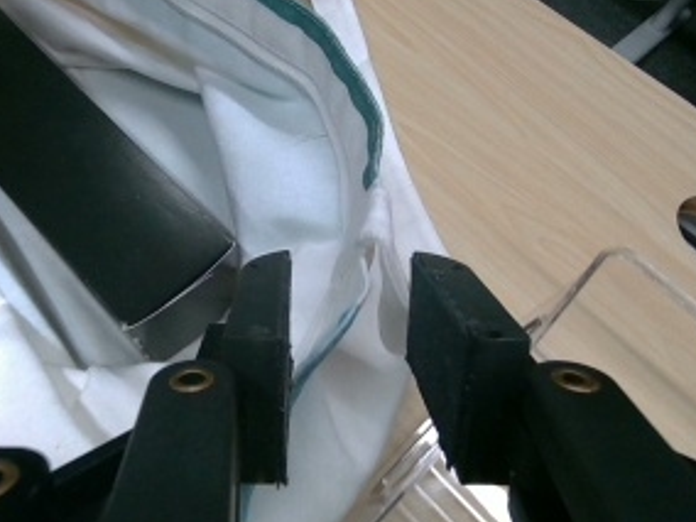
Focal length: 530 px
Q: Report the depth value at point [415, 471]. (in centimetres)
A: It's about 21.9 cm away.
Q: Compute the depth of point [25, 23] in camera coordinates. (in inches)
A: 10.2 in or so.
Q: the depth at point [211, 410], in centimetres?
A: Estimated at 6.2 cm.
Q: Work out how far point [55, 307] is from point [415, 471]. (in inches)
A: About 6.5 in.
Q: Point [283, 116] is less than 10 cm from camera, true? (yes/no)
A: no
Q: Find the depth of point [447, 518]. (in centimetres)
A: Around 21.4 cm.
